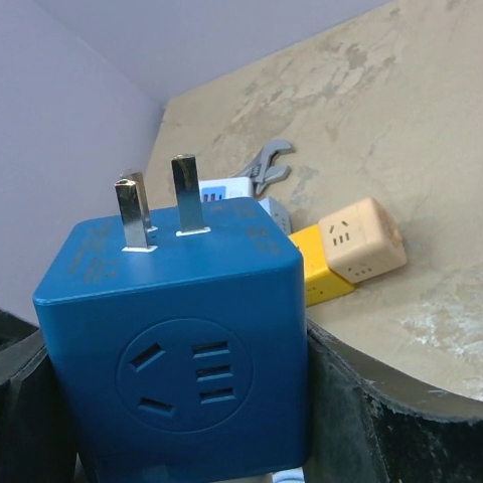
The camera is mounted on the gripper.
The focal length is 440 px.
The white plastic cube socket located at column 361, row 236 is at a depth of 15 in.
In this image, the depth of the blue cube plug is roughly 4 in.
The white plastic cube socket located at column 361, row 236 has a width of 3 in.
